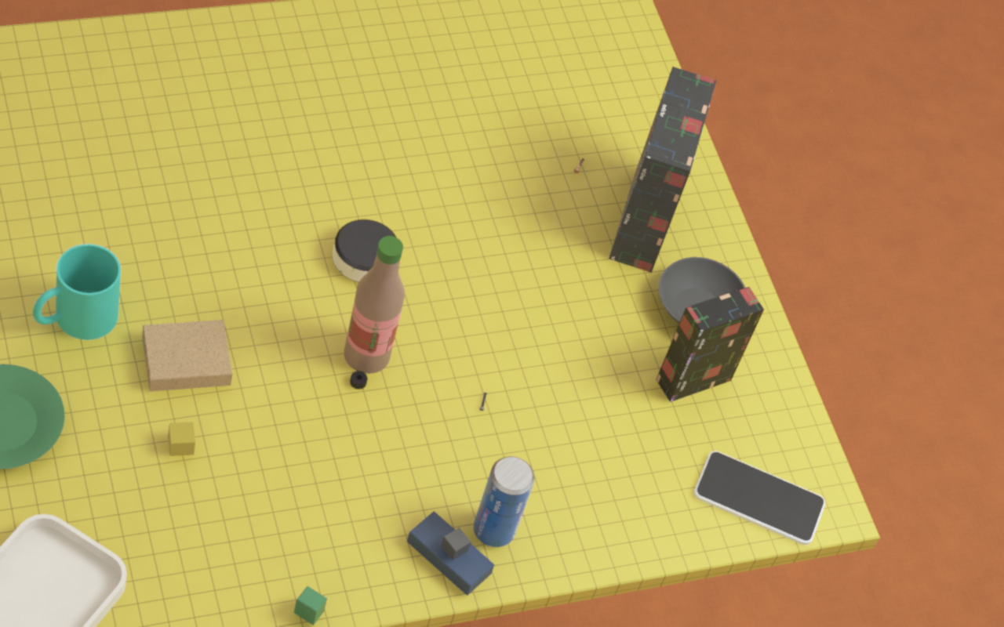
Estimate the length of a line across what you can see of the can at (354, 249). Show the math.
Real size: about 8.5 cm
Endpoints: (339, 269), (377, 221)
Size in pixels = sqrt((377 - 339)^2 + (269 - 221)^2) = 61 px
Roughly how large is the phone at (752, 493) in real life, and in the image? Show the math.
Real size: about 15.8 cm
Endpoints: (702, 472), (818, 522)
Size in pixels = sqrt((818 - 702)^2 + (522 - 472)^2) = 126 px
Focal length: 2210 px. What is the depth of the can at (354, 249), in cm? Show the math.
Depth = focal length * real size / size in pixels = 2210 * 8.5 / 61 = 308.0 cm
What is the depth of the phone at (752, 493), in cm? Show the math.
Depth = focal length * real size / size in pixels = 2210 * 15.8 / 126 = 277.1 cm
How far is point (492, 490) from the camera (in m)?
2.602
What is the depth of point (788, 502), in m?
2.797
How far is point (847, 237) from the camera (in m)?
4.192
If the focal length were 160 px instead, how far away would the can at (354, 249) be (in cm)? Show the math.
Depth = focal length * real size / size in pixels = 160 * 8.5 / 61 = 22.3 cm
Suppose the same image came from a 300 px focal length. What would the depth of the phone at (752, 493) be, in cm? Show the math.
Depth = focal length * real size / size in pixels = 300 * 15.8 / 126 = 37.6 cm
